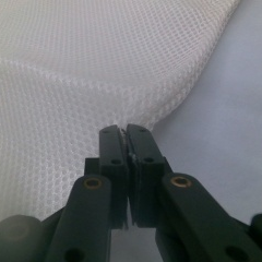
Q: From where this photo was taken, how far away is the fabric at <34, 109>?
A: Depth: 16.0 centimeters.
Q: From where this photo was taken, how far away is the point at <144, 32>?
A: Depth: 18.9 centimeters.
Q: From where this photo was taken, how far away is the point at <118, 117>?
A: Depth: 13.4 centimeters.
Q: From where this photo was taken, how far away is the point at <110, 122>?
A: Depth: 13.3 centimeters.
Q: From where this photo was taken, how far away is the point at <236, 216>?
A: Depth: 12.0 centimeters.
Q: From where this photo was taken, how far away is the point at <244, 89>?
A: Depth: 15.7 centimeters.
